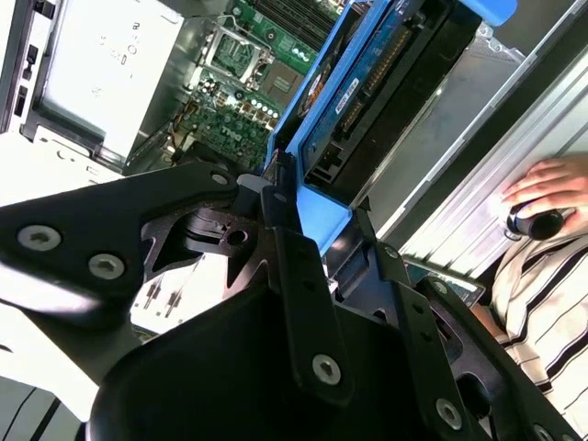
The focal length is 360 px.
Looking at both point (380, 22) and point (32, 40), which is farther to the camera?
point (32, 40)

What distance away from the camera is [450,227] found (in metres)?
0.544

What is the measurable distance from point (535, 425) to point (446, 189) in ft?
0.861

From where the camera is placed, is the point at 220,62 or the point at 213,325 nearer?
the point at 213,325

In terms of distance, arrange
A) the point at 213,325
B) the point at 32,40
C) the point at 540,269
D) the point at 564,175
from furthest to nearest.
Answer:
the point at 540,269 > the point at 564,175 > the point at 32,40 > the point at 213,325

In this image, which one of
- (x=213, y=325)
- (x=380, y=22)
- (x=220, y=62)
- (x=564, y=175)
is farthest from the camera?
(x=564, y=175)

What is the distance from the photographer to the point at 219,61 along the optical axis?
40.9 cm

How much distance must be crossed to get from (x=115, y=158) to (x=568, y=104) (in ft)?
1.741

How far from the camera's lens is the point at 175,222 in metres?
0.094

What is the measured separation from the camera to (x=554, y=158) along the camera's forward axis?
1.596 feet

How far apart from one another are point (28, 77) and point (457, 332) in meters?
0.331

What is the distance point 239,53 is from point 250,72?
2.3 cm

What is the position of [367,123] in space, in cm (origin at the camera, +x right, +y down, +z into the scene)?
(2.9, -3.6, 13.8)

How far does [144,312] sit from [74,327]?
2.020 ft

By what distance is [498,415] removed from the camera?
8.7 cm

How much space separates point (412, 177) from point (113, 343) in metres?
0.329

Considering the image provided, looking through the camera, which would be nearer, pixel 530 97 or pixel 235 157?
pixel 530 97

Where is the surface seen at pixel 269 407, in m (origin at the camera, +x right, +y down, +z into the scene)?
(-0.004, 0.032, 0.061)

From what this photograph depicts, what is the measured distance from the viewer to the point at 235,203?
11.2 centimetres

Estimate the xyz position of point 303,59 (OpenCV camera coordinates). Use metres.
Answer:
(0.012, -0.181, 0.411)

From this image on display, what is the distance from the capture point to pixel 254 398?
0.201 ft

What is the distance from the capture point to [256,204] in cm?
11.7

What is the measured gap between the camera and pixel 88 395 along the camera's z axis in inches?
2.38
